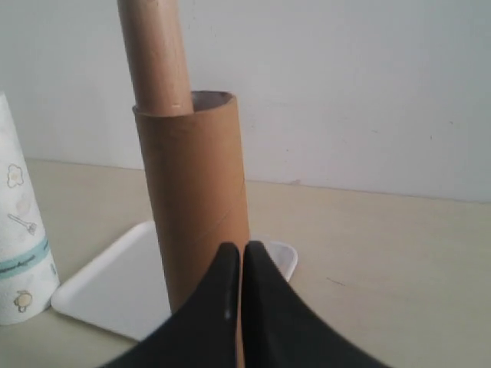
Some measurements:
Facing the camera, which way do I nudge the cardboard tube at (192, 152) so it gets nearer the roll at (29, 281), my right or left? right
To close the horizontal gap between the roll at (29, 281) and the gripper by moving only the gripper, should it be shifted right or left? left
